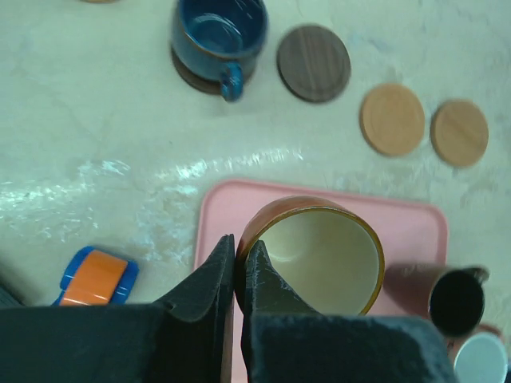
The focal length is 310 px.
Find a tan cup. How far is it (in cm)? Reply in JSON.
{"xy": [325, 251], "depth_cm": 15.9}
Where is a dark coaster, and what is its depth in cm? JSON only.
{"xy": [313, 57], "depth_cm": 35.2}
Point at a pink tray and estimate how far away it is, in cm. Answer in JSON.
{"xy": [412, 230], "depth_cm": 38.4}
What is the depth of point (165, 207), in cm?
31.0
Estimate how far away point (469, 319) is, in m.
0.305
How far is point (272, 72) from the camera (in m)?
0.344
